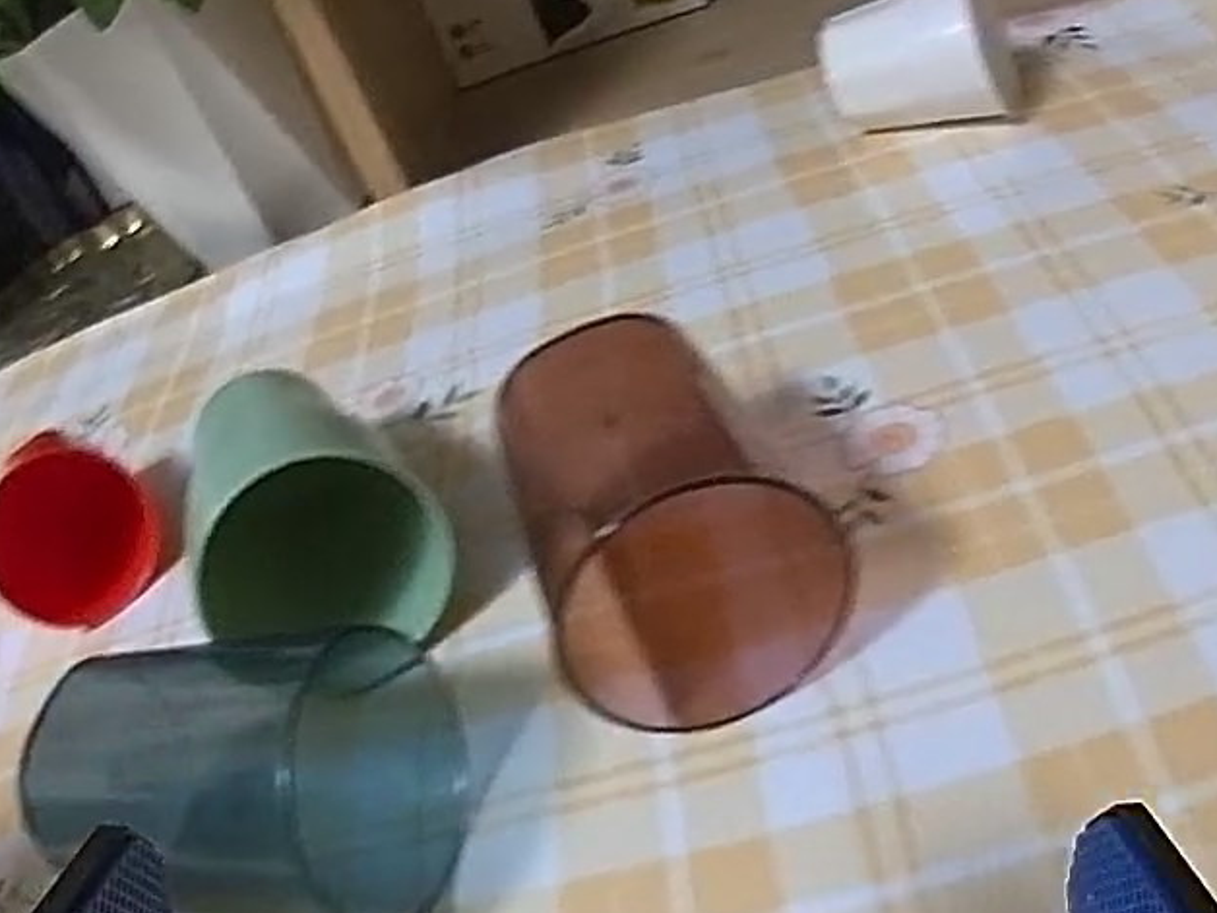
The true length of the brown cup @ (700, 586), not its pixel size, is 10.6 cm.
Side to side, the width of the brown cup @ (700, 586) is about 5.8 cm.
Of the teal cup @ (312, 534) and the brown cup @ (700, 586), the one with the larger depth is the teal cup.
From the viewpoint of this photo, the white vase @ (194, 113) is 54.5 cm away.
